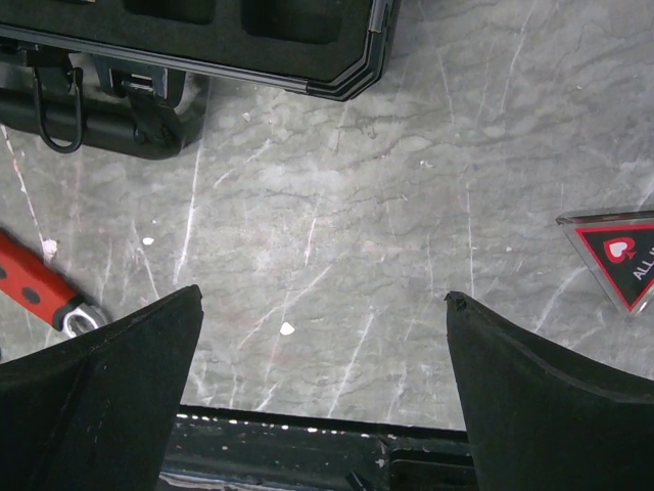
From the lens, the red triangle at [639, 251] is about 8 inches away.
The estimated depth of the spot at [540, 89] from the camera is 8 inches.
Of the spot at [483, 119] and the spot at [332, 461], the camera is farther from the spot at [332, 461].
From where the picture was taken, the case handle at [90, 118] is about 9 inches away.
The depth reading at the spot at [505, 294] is 10 inches.
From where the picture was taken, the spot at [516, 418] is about 3 inches away.
